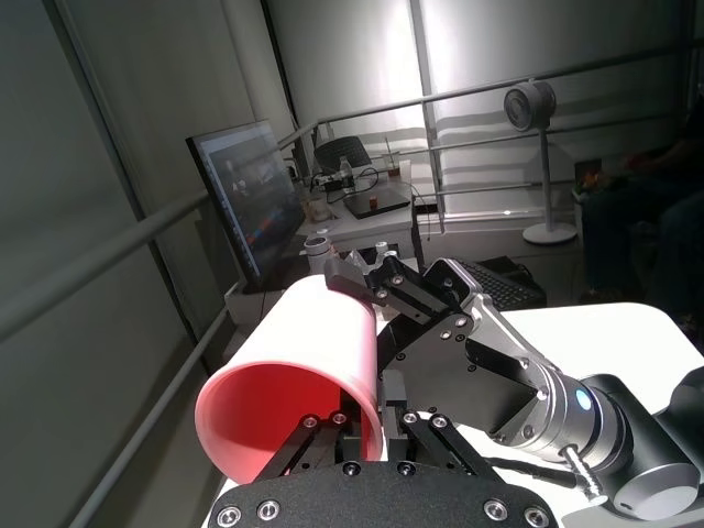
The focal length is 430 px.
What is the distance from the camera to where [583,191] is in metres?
2.55

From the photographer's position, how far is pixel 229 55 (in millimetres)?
2229

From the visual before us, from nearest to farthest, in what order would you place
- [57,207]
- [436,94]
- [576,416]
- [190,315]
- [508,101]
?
[576,416], [57,207], [190,315], [508,101], [436,94]

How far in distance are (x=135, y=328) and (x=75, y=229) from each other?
1.016ft

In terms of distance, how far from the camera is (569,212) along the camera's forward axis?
328.0 centimetres

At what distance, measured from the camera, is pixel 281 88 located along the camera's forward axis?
10.462 feet

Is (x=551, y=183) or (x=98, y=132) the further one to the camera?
(x=551, y=183)

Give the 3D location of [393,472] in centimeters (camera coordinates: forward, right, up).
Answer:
(11.3, 1.2, -5.5)

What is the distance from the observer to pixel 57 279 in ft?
2.28

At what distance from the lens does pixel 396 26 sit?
3.06 meters

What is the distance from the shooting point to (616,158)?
307.3 cm

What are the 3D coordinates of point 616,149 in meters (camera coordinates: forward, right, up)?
(3.047, 1.912, 0.816)

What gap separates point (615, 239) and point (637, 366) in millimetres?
1511

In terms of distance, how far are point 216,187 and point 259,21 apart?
7.991 ft

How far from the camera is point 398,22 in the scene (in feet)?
9.96

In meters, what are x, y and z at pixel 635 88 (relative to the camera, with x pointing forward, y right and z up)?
(2.867, 1.926, 1.175)

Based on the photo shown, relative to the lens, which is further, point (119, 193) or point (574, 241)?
point (574, 241)

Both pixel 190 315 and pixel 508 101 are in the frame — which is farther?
pixel 508 101

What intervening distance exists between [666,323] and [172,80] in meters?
1.67

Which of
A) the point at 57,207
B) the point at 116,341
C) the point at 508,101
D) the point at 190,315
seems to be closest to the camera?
the point at 57,207

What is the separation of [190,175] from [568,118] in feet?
8.79

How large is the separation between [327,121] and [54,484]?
120.39 inches

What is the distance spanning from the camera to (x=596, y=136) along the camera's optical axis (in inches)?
120.00
